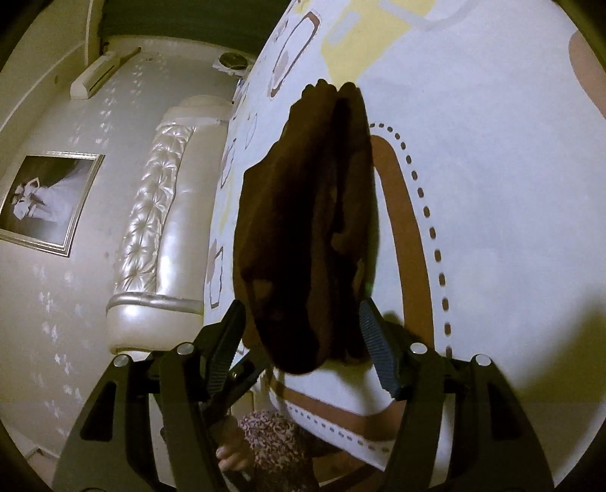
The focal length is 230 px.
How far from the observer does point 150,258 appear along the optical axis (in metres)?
1.015

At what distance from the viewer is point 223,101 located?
1.555 metres

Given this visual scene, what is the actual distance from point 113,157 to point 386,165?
80.13 inches

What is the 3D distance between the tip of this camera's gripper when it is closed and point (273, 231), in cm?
5.1

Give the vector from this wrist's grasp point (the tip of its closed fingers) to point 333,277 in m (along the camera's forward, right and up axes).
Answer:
(0.012, 0.017, 0.016)

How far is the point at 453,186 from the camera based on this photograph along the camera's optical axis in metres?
0.094

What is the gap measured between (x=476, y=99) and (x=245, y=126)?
0.868 m

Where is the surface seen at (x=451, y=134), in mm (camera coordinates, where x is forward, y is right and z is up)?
(94, 77, 57)

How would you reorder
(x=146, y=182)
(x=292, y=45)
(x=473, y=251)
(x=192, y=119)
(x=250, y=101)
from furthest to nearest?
(x=192, y=119) > (x=146, y=182) > (x=250, y=101) > (x=292, y=45) > (x=473, y=251)

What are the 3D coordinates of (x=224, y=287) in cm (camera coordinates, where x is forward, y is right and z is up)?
(62.6, -22.3, -12.4)

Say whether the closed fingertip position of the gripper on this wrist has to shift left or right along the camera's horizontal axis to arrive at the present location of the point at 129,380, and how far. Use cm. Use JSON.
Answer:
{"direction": "left", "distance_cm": 6.1}

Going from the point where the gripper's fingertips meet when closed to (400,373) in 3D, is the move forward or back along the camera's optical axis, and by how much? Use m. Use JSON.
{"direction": "back", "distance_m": 0.061}

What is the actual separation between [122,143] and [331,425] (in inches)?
85.01

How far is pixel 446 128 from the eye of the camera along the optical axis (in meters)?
0.096

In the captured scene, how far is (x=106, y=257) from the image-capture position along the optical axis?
109.3cm

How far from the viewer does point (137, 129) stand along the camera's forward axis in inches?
56.49

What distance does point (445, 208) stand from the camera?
98mm

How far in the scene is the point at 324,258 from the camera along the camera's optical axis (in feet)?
0.458

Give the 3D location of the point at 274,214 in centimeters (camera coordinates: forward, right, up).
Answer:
(14.7, -1.8, 1.9)

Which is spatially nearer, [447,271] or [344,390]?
[447,271]

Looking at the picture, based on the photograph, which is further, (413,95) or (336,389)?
(336,389)

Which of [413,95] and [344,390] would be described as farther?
[344,390]

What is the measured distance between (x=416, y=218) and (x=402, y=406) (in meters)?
0.104

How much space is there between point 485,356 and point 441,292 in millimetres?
39

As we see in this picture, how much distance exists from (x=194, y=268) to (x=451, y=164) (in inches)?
45.18

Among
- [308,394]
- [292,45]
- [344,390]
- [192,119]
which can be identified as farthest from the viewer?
[192,119]

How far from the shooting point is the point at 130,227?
3.489ft
